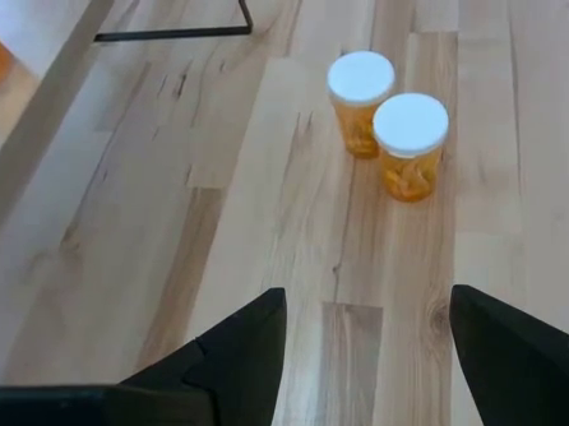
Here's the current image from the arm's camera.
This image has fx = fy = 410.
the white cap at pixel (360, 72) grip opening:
44 millimeters.
